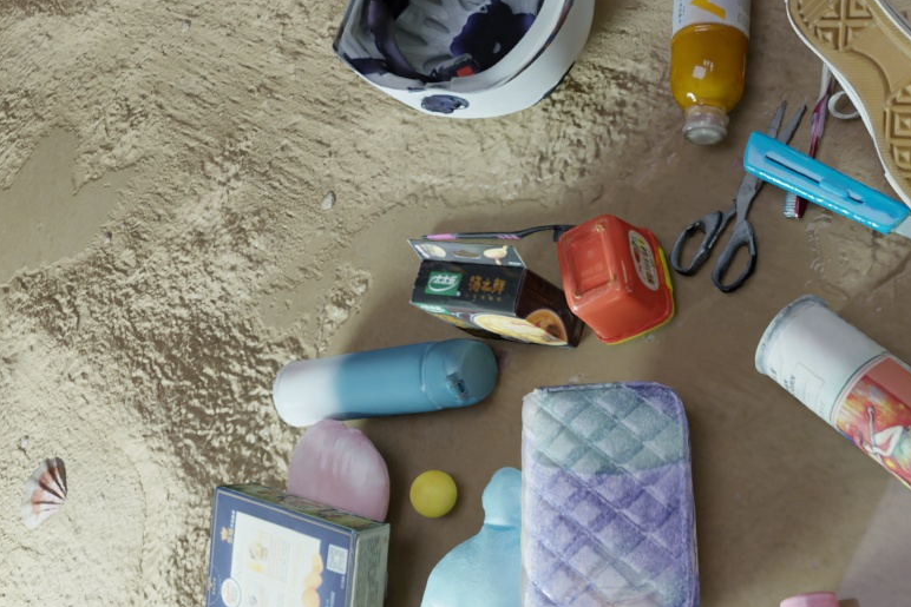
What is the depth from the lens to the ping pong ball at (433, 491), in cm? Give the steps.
Opposite edges: (409, 494), (458, 494)
True size across the line of sight ≈ 4.2 cm
Apparent size = 458 - 409 = 49 px
Focal length ≈ 1080 px
Distance = focal length × true size / apparent size = 1080 × 4.2 / 49 = 92.6 cm
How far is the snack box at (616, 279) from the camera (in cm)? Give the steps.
Opposite edges: (595, 217), (635, 337)
True size across the line of sight ≈ 10.5 cm
Apparent size = √((635 - 595)² + (337 - 217)²) = 126 px
Distance = focal length × true size / apparent size = 1080 × 10.5 / 126 = 90.0 cm
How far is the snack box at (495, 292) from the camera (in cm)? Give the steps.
Opposite edges: (410, 300), (582, 324)
True size across the line of sight ≈ 14.8 cm
Apparent size = √((582 - 410)² + (324 - 300)²) = 174 px
Distance = focal length × true size / apparent size = 1080 × 14.8 / 174 = 91.9 cm
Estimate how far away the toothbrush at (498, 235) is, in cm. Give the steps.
Opposite edges: (424, 234), (565, 233)
True size across the line of sight ≈ 13.2 cm
Apparent size = √((565 - 424)² + (234 - 233)²) = 141 px
Distance = focal length × true size / apparent size = 1080 × 13.2 / 141 = 101.1 cm
